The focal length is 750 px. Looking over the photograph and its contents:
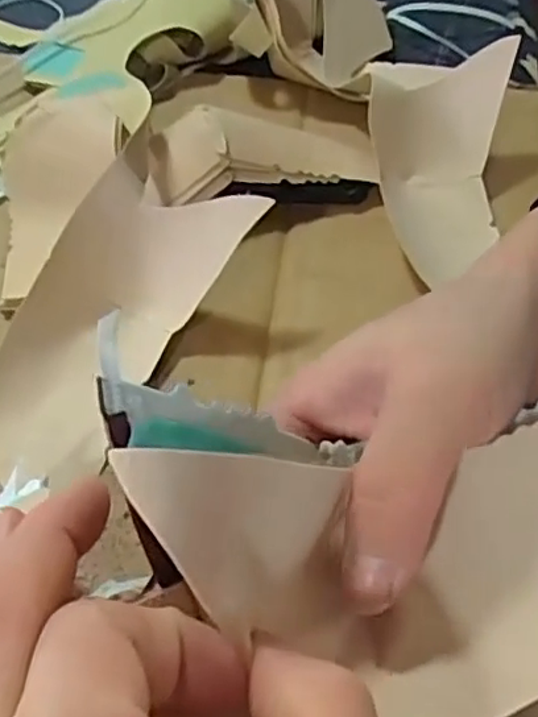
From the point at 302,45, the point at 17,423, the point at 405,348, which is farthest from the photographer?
the point at 302,45

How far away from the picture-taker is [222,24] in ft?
1.482

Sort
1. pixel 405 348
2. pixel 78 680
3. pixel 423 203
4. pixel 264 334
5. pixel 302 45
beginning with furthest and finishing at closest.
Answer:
pixel 302 45, pixel 423 203, pixel 264 334, pixel 405 348, pixel 78 680

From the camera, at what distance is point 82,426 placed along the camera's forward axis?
0.987ft

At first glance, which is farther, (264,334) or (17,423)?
(264,334)

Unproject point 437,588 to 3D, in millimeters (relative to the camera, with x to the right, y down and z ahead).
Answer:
(42, 58, 190)

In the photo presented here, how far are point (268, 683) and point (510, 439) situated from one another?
88 millimetres

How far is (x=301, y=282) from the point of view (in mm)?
358

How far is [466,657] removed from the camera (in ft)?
0.603

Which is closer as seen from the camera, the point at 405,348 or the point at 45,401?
the point at 405,348

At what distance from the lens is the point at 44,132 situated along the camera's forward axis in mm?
359

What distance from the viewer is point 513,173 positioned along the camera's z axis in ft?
1.288

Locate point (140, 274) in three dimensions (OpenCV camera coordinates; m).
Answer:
(-0.057, -0.037, 0.330)

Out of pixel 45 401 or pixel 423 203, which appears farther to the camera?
pixel 423 203

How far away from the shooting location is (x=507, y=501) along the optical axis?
0.192 meters

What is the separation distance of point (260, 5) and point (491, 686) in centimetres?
36.8

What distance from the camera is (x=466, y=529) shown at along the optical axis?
0.630 ft

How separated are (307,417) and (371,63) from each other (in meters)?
0.329

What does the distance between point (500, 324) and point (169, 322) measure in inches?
6.75

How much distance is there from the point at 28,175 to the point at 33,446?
0.144 metres

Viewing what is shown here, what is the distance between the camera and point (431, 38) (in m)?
0.477

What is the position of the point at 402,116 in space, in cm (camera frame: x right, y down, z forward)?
(6.8, -12.4, 38.1)

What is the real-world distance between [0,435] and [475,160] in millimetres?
263
